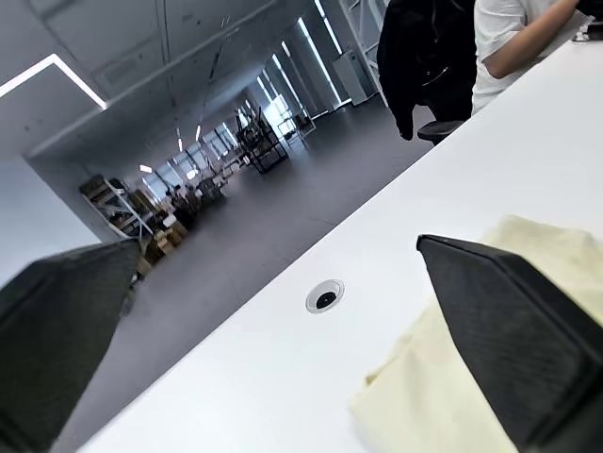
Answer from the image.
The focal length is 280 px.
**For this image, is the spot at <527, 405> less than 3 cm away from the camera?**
No

